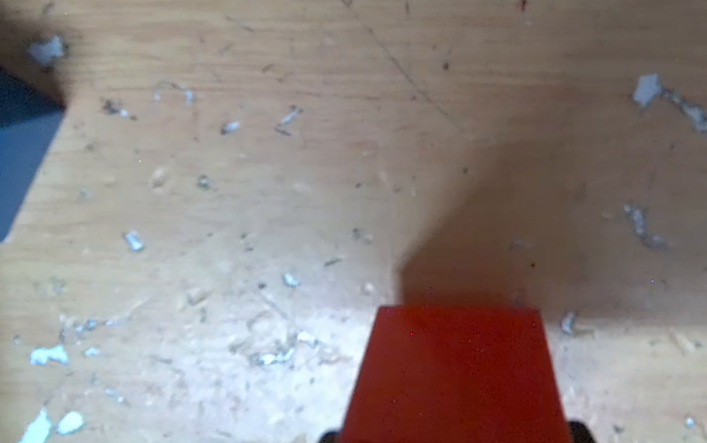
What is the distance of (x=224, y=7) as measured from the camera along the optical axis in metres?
0.114

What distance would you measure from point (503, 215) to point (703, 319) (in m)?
0.045

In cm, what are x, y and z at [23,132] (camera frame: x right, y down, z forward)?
(-5.9, -1.6, 11.7)

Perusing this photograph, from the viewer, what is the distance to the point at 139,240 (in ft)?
0.435

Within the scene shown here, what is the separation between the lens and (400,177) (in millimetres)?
118

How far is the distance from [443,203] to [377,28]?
34 mm

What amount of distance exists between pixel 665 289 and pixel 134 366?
4.42 inches

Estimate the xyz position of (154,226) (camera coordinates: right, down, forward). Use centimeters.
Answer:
(-4.0, 0.0, 13.1)

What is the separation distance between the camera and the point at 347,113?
116 mm

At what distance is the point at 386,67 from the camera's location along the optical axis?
0.366 feet

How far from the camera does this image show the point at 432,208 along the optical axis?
119 mm

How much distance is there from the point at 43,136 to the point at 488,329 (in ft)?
0.303

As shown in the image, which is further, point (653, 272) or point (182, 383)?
point (182, 383)

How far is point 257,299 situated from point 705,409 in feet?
0.311

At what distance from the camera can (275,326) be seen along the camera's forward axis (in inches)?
5.24

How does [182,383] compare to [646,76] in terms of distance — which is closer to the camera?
[646,76]

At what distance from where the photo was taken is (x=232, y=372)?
138mm

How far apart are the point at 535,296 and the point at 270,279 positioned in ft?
0.178

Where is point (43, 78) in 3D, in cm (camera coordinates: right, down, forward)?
(-6.0, -2.7, 12.5)

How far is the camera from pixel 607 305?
0.388ft
